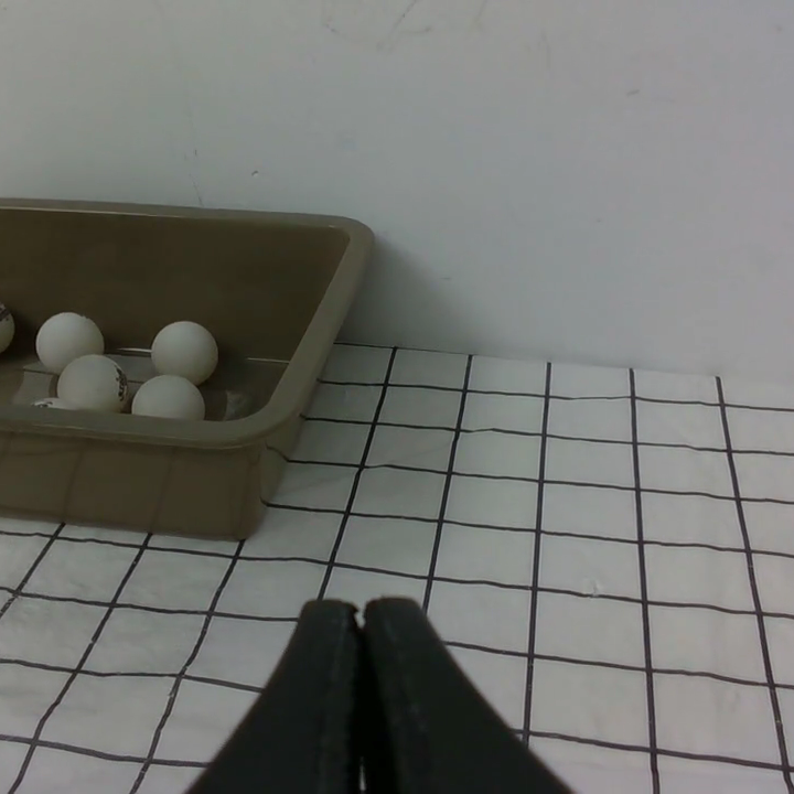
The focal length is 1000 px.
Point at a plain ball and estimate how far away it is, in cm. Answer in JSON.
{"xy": [186, 349], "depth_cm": 58.9}
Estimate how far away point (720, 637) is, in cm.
43.3
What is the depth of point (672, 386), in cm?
59.5
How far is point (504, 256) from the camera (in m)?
0.586
